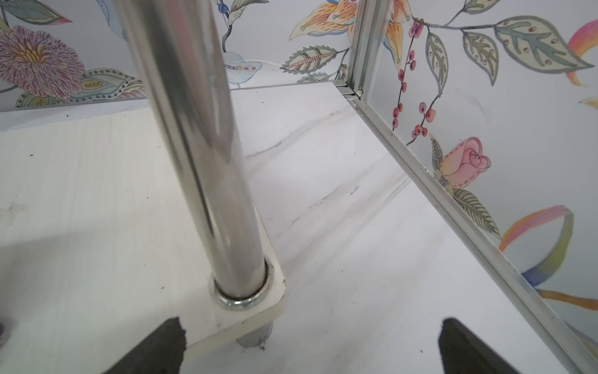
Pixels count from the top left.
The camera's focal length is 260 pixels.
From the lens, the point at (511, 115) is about 25.1 cm away.
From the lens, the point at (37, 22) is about 33.6 cm away.
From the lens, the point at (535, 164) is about 23.9 cm away.
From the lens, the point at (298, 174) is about 28.7 cm away.
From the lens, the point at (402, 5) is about 36.7 cm away.
